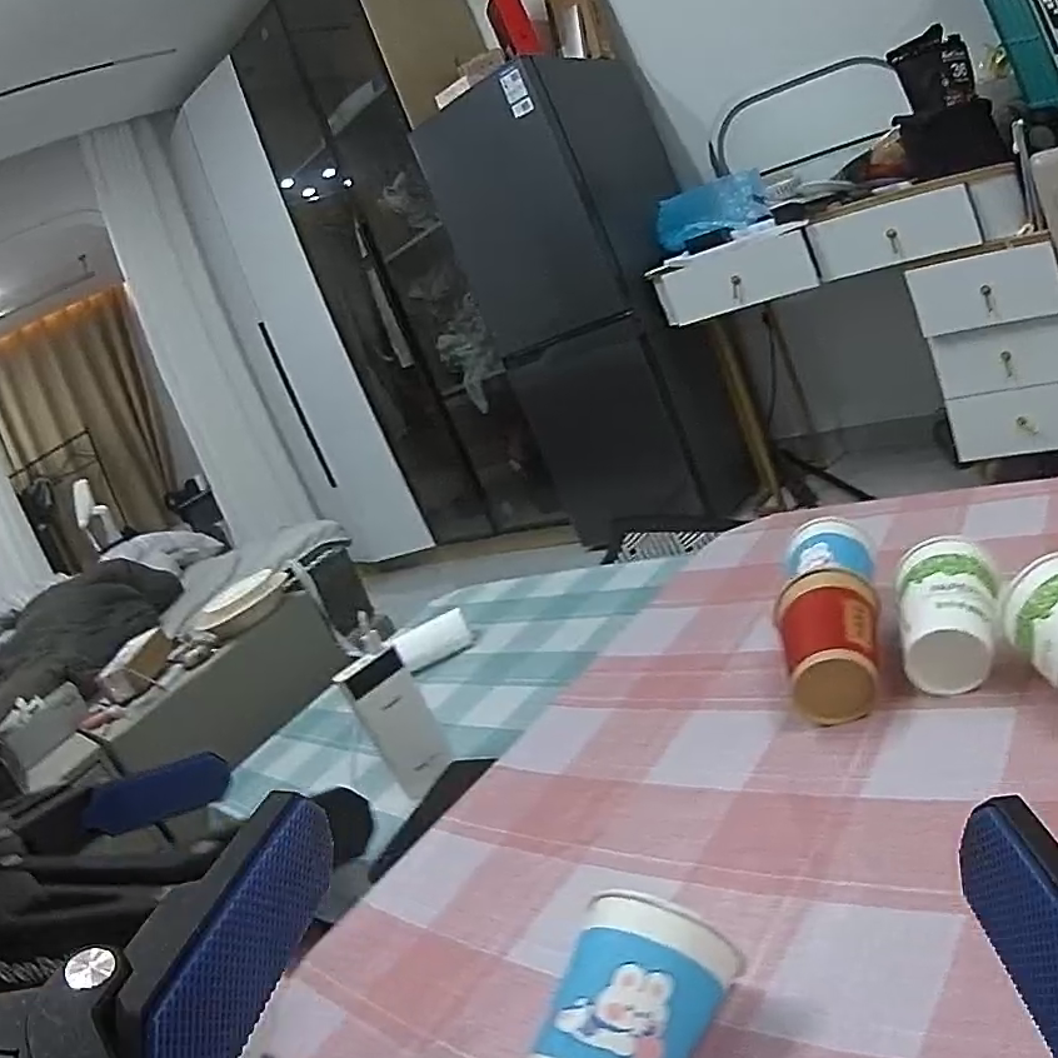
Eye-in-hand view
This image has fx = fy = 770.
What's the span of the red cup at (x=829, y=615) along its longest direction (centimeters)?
It's 10.1 centimeters long.
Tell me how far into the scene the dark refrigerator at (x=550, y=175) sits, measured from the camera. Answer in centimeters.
Depth: 185.1 centimeters.
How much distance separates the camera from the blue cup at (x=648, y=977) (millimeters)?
It's 273 millimeters away.
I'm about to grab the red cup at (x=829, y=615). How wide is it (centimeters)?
The red cup at (x=829, y=615): about 5.9 centimeters.
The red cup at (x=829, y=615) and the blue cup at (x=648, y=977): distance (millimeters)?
268 millimeters or so.
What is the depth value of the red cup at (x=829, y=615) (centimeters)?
I'd say 47.4 centimeters.
